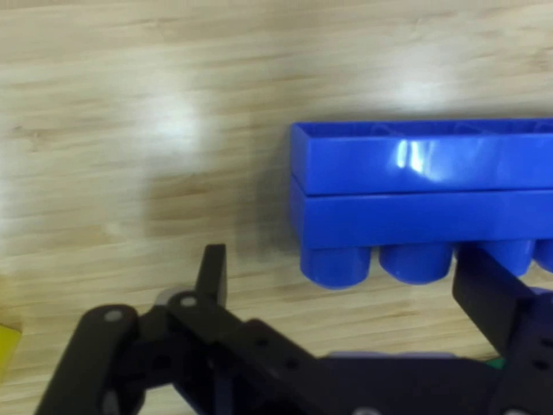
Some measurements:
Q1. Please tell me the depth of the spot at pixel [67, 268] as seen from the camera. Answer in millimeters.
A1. It's roughly 167mm from the lens.

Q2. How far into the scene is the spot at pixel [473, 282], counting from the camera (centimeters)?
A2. About 14.8cm.

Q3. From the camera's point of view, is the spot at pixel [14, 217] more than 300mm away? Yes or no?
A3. no

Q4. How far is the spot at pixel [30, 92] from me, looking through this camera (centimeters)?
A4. Depth: 14.3cm.

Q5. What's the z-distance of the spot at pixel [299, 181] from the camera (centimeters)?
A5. I'd say 14.3cm.

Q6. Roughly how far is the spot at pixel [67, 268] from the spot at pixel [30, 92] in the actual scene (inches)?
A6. Roughly 2.7in.

